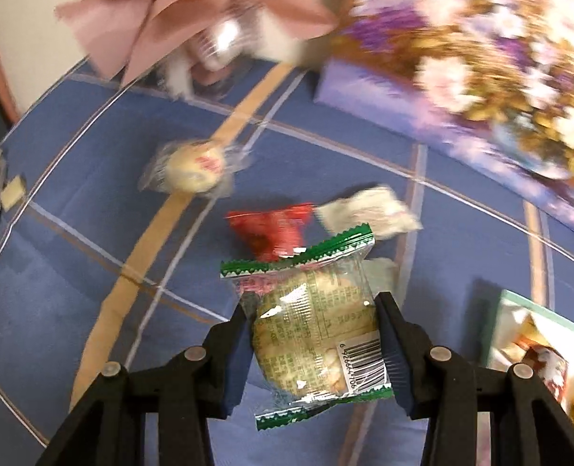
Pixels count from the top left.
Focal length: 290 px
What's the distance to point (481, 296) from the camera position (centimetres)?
~25.9cm
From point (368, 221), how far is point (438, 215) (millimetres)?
~105mm
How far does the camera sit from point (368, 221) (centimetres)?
~26.6cm
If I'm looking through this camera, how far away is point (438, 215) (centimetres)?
~30.2cm
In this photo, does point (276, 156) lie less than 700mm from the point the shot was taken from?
yes
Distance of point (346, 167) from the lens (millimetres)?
~321mm
